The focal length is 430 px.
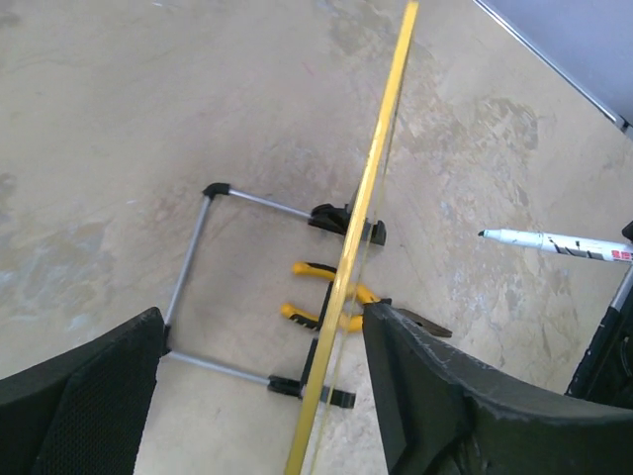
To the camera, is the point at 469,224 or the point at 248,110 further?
the point at 469,224

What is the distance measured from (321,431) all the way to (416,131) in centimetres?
30.9

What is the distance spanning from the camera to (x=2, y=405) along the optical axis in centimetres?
5.8

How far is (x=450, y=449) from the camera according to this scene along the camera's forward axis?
0.074 meters

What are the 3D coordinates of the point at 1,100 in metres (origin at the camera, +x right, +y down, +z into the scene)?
(-0.275, -0.120, 0.353)

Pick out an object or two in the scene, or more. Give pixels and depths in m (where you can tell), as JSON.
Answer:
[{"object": "little wire stand", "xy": [189, 261]}, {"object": "marker", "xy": [560, 242], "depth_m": 0.229}]

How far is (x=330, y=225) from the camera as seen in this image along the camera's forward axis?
1.296ft

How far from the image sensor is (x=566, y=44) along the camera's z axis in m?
0.553

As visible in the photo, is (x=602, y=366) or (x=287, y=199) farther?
(x=602, y=366)

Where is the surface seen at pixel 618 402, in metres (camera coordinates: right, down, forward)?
(0.298, 0.163, 0.431)

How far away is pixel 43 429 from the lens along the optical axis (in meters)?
0.066

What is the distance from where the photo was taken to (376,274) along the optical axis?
0.405 m

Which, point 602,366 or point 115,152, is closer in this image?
point 115,152

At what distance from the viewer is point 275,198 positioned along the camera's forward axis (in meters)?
0.396

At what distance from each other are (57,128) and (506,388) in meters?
0.404

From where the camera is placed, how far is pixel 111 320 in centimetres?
33.5

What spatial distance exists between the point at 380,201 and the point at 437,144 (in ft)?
0.318

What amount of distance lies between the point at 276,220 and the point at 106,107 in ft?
0.609
